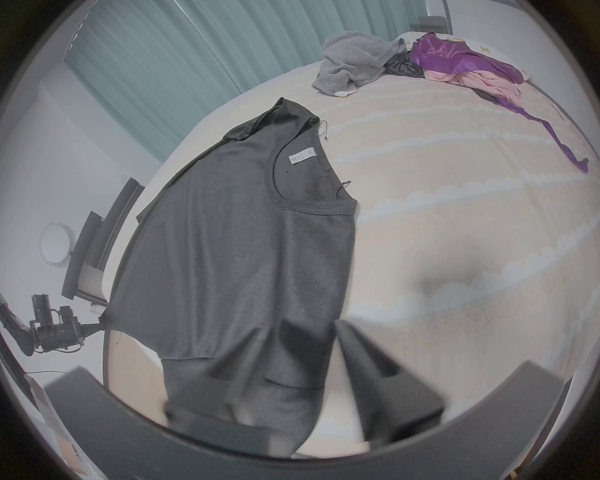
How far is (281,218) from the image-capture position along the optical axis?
15.2 centimetres

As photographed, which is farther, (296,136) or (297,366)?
(296,136)

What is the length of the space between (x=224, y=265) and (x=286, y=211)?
82mm

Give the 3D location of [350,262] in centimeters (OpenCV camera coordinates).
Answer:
(3.6, 1.6, 11.1)

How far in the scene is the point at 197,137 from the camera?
24.99 inches

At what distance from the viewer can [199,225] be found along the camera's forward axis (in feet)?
0.670

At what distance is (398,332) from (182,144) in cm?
128.3

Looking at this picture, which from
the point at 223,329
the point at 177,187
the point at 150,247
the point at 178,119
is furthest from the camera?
the point at 178,119

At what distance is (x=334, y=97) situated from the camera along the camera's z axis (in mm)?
256

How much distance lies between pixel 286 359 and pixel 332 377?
0.032 m

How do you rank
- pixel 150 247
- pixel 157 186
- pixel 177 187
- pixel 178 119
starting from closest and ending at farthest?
pixel 150 247 → pixel 177 187 → pixel 157 186 → pixel 178 119

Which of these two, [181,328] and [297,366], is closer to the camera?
[297,366]

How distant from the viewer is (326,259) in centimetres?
11.7

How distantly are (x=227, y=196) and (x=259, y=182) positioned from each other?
2.09 inches

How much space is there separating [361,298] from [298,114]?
0.873ft

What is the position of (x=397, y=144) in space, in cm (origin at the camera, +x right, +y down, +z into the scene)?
(10.8, -10.5, 14.6)

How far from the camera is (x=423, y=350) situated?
70mm

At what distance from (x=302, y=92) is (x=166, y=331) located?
1.879ft

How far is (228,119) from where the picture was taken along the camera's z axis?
0.503m

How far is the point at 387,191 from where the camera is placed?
0.417 ft

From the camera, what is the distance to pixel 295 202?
0.510 feet

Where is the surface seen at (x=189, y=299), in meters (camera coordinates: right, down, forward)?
(-0.120, 0.065, 0.149)

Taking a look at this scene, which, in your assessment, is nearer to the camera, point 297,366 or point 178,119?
point 297,366
